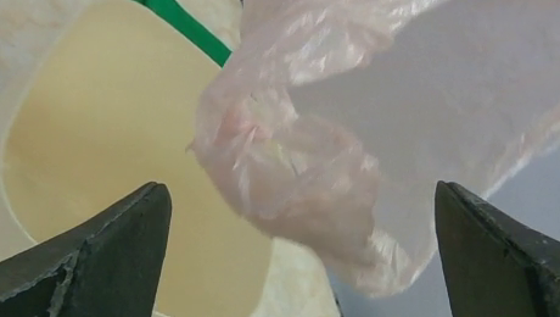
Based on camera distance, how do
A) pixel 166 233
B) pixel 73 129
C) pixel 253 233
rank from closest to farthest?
pixel 166 233 < pixel 253 233 < pixel 73 129

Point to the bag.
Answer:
(409, 68)

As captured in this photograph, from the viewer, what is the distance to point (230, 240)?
43.0 cm

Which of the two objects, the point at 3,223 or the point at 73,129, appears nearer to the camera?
the point at 3,223

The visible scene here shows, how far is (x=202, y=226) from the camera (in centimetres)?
45.5

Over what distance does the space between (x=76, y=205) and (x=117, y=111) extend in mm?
167

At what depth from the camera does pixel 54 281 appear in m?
0.086

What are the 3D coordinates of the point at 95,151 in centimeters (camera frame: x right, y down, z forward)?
(-18.3, -0.7, 53.0)

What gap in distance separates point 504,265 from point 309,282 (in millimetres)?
790

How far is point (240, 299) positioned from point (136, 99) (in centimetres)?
20.0

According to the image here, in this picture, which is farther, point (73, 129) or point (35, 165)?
point (35, 165)

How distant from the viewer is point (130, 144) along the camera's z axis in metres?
0.509

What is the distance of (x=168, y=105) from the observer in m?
0.464

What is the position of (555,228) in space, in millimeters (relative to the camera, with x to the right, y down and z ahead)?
(393, 100, 738)

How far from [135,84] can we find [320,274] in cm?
55.3

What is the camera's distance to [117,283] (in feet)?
0.362

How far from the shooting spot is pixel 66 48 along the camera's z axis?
1.296 feet

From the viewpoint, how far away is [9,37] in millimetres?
598
